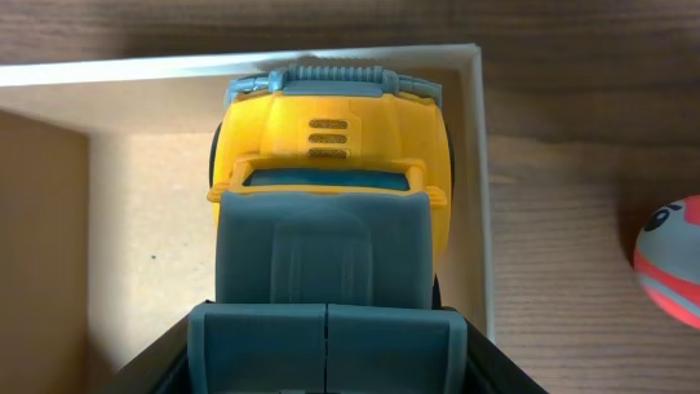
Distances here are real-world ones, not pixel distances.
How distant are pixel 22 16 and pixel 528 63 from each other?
28.5 centimetres

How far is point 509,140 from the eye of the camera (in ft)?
0.727

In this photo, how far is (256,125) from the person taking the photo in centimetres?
8.9

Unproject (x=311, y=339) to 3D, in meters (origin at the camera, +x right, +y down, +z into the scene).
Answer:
(-0.007, 0.024, 0.073)

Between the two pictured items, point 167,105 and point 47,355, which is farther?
point 47,355

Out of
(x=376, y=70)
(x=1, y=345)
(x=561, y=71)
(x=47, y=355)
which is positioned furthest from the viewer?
(x=561, y=71)

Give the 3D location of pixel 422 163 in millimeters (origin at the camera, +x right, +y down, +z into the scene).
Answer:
(15, -7, 88)

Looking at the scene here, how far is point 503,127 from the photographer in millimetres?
222

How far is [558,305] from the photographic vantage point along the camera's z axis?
0.218 m

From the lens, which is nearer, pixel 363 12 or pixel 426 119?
pixel 426 119

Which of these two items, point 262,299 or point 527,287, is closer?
point 262,299

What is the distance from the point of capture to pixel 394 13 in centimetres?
22.5

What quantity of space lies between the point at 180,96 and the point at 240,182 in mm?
86

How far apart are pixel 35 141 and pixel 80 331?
0.102 meters

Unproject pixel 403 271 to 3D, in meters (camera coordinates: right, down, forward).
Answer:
(0.010, 0.014, 0.078)

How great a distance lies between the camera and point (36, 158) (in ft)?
0.591

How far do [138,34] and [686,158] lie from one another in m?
0.298

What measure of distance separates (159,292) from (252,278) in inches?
6.61

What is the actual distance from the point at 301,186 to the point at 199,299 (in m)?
0.163

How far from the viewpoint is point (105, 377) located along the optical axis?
0.218m

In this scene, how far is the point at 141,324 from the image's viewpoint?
218 mm

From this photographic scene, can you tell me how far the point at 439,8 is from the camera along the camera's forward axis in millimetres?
225

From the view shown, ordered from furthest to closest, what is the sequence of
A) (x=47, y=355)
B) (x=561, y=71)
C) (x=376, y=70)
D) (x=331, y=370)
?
(x=561, y=71)
(x=47, y=355)
(x=376, y=70)
(x=331, y=370)
